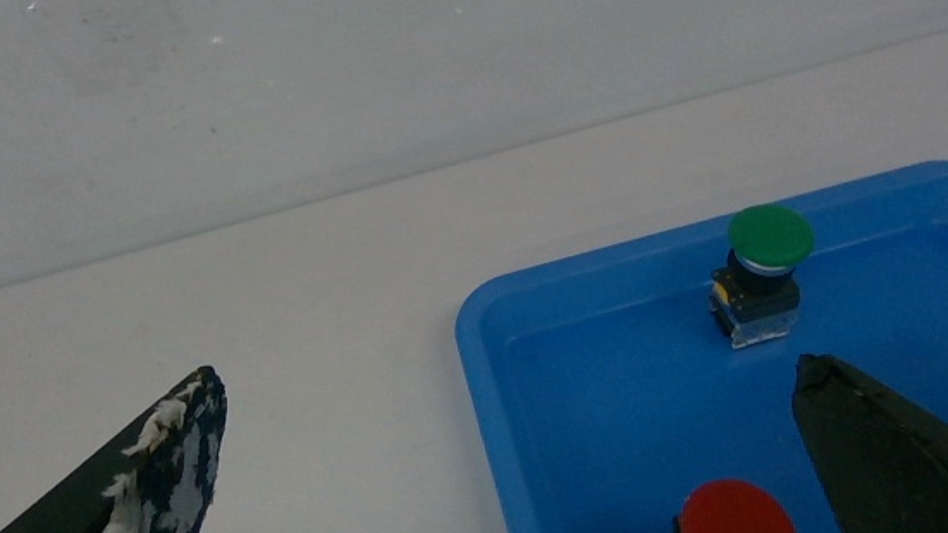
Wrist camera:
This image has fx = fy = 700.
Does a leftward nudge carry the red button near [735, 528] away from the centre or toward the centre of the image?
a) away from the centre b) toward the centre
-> b
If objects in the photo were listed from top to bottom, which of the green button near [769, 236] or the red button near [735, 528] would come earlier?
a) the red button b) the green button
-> b
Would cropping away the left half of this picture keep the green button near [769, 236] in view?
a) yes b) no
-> a
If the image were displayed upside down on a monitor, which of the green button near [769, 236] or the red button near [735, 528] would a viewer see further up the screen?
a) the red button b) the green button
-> a
